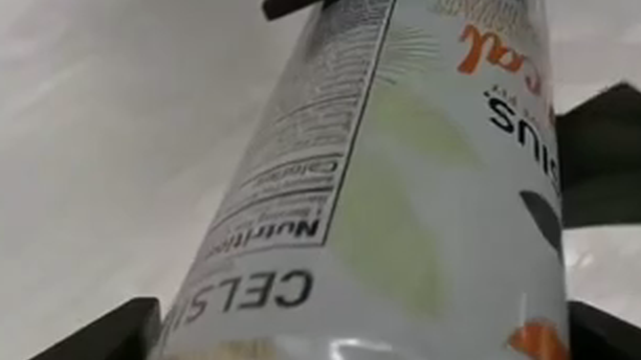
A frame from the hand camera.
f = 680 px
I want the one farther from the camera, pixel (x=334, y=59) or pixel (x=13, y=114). Pixel (x=13, y=114)
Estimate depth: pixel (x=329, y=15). Approx. 12.7 centimeters
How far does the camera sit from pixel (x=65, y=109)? Approx. 17.7 centimeters
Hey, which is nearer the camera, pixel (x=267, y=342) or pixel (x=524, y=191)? Pixel (x=267, y=342)
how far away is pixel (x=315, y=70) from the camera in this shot Approx. 11.1 centimeters
